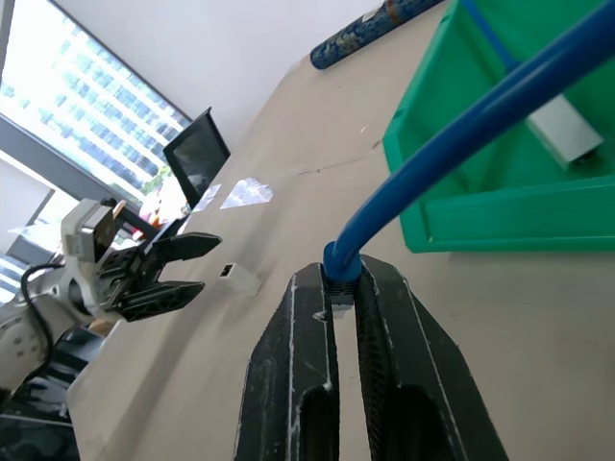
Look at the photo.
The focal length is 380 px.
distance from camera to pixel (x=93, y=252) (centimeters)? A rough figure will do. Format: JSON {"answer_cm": 32}
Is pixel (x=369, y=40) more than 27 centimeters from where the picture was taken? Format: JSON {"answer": true}
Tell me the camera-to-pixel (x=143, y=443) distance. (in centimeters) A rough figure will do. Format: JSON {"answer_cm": 33}
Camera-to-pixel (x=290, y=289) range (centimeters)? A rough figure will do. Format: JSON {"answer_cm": 8}
